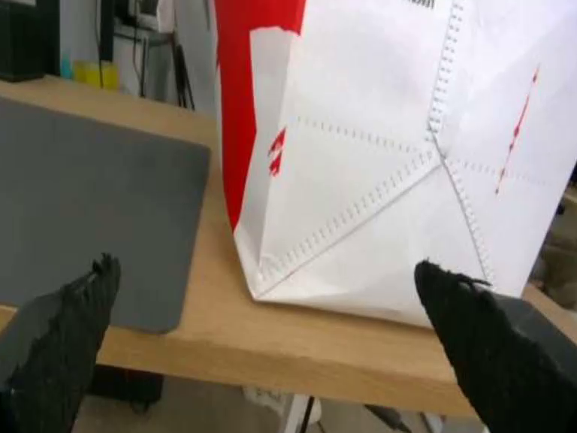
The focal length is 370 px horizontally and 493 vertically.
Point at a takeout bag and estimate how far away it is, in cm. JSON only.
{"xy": [368, 142], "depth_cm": 21.9}
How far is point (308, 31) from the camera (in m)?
0.206
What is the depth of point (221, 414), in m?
1.243
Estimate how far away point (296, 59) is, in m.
0.211
